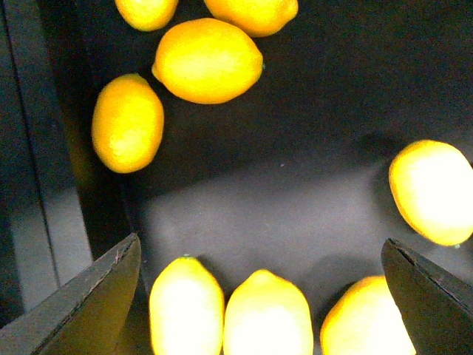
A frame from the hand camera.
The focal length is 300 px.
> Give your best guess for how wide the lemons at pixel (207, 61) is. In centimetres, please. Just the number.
8.5
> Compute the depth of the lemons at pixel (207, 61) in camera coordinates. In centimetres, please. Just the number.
22.2
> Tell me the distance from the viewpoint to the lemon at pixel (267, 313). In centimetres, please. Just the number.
19.0
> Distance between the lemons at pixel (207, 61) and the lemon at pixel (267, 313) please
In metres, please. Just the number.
0.185
